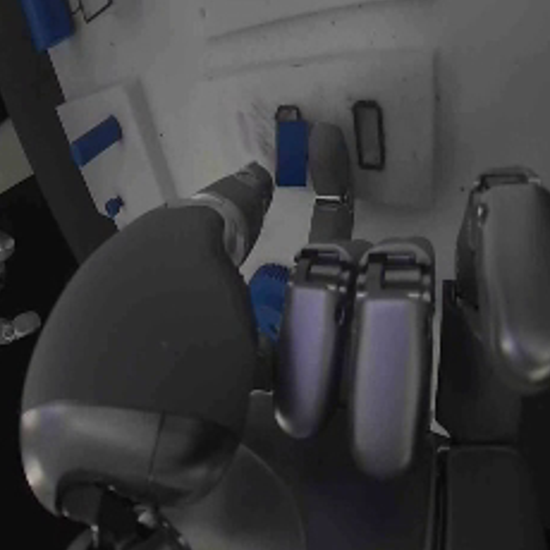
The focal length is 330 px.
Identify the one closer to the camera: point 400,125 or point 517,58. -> point 517,58
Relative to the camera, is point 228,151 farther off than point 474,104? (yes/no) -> yes
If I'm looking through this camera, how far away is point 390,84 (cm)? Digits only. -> 10.4
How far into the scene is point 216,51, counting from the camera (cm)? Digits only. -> 14.7
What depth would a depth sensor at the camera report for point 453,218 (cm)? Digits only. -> 12.9
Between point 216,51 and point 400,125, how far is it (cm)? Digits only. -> 9.7
